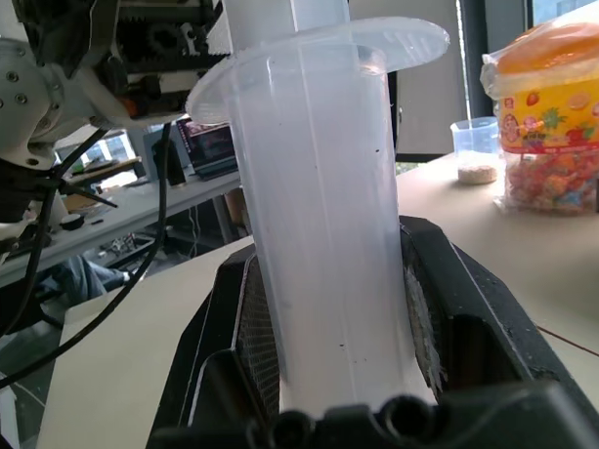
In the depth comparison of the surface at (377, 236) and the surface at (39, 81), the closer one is the surface at (377, 236).
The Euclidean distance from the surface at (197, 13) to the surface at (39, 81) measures 11.3 cm.
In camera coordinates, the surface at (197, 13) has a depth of 15.0 cm.
